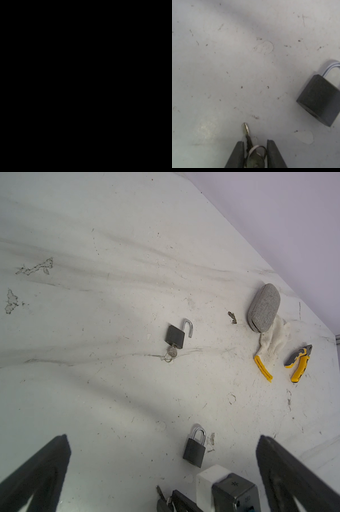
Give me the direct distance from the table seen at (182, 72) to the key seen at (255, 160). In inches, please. 3.8
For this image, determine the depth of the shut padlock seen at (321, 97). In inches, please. 3.6
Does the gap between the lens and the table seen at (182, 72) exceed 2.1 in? Yes
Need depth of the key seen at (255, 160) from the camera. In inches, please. 3.6
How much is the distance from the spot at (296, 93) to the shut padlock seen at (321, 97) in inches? 0.8
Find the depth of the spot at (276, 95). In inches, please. 4.1
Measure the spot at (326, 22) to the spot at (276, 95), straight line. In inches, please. 3.3
